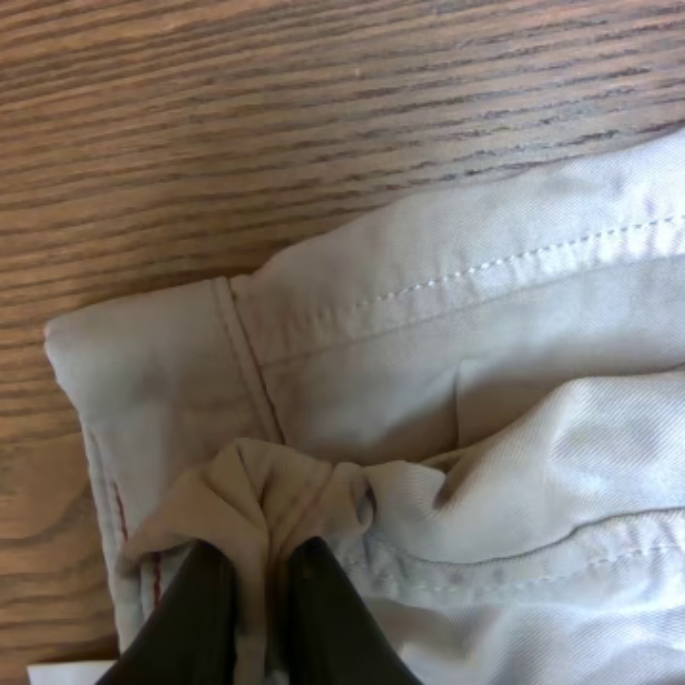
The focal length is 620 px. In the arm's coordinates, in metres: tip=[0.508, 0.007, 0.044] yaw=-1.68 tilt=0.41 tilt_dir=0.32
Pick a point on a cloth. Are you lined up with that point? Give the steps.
Cloth: pixel (524, 389)
Going straight down, the gripper lands at: (261, 563)
Gap right in the picture ≈ 0.048 m
Gap up in the picture ≈ 0.021 m
Picture right, in the arm's axes = (cos(yaw), sin(yaw)) = (cos(-1.68), sin(-1.68)) = (-0.109, -0.994)
Picture up, in the arm's axes = (-sin(yaw), cos(yaw)) = (0.994, -0.109)
Move = gap right × picture right + gap up × picture up = 0.048 × (-0.109, -0.994) + 0.021 × (0.994, -0.109) = (0.016, -0.050) m
Goal = tip + move = (0.508, 0.007) + (0.016, -0.050) = (0.524, -0.043) m
Length of the move = √(0.016² + (-0.050)²) = 0.052 m
Lined up (within 0.02 m)? 0.052 ≥ 0.02, so no
